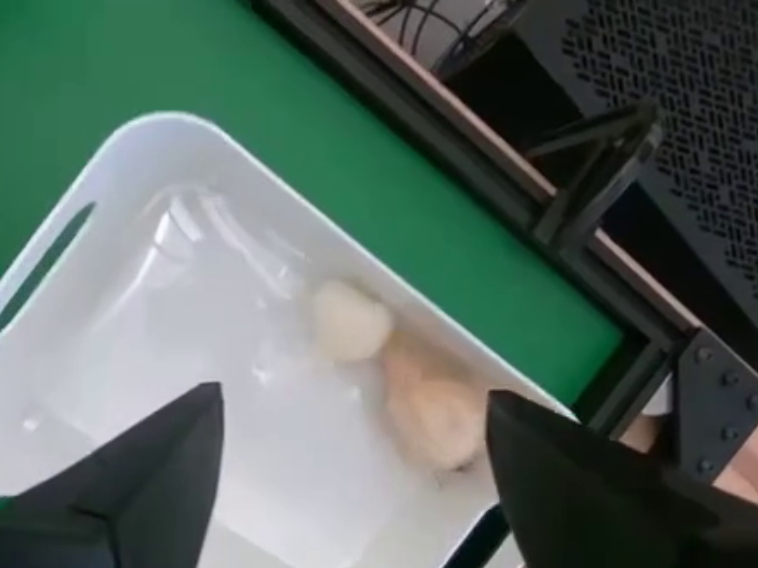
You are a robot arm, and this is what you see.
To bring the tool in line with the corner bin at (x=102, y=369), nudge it left.
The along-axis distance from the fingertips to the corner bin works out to 120 mm.
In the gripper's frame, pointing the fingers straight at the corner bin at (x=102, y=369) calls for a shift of 100 mm to the left and 51 mm down.
